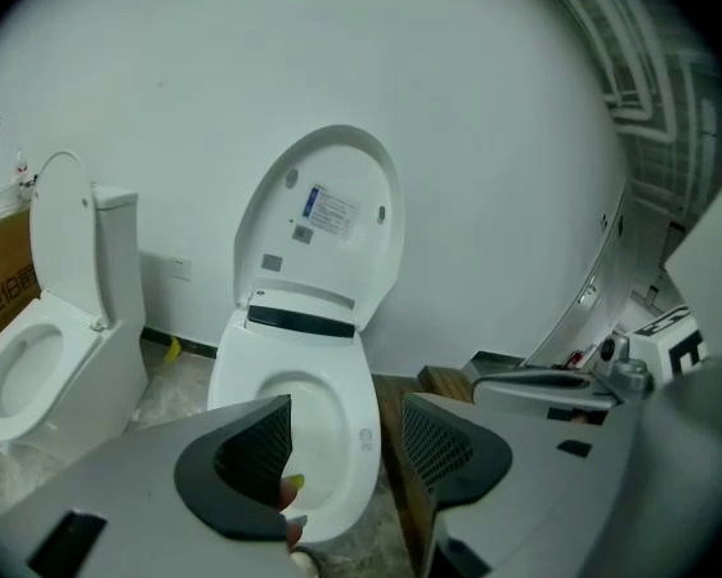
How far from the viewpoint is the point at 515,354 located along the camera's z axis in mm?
1367

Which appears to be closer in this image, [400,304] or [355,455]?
[355,455]

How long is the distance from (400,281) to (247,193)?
2.027 ft

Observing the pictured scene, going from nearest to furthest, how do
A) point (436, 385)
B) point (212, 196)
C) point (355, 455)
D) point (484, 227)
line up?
point (355, 455), point (212, 196), point (484, 227), point (436, 385)

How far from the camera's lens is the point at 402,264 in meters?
0.73

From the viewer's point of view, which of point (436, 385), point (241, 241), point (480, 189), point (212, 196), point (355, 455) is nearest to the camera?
point (355, 455)

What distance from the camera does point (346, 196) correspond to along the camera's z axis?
50.5 centimetres

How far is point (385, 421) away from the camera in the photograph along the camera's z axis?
0.78m

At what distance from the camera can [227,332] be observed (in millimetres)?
395

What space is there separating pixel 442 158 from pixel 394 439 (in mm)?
1096

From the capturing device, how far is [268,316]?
44.6cm

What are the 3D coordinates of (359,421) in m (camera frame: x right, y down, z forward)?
(0.001, 0.293, 0.378)

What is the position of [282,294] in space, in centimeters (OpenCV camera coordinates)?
(-21.7, 1.3, 51.2)

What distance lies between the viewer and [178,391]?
0.53 m

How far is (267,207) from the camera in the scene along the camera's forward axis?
0.43 meters

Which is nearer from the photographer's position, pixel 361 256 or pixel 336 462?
pixel 336 462

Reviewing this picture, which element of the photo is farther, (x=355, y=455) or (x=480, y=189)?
(x=480, y=189)

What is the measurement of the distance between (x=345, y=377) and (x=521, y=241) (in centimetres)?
103.0

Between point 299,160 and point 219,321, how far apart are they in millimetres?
663

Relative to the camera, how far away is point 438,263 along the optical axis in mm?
769

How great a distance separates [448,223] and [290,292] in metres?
0.62

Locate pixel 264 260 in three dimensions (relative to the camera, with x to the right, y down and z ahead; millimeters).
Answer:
(-248, -75, 465)

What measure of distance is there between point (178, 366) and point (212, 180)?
30.66 inches
